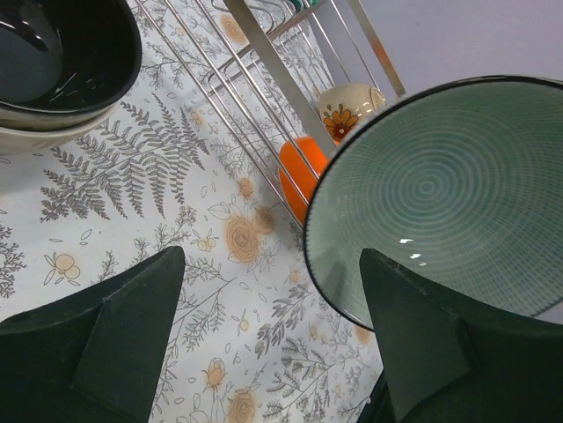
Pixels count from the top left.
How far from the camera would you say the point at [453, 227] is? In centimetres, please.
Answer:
16.7 centimetres.
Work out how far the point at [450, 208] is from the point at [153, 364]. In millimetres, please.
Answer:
146 millimetres.
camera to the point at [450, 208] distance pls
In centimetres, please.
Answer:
16.5 centimetres.
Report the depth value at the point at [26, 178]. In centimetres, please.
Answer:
20.1 centimetres.
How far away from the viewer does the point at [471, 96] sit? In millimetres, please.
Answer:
110 millimetres.
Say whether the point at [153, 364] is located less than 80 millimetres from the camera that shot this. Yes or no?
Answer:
No.
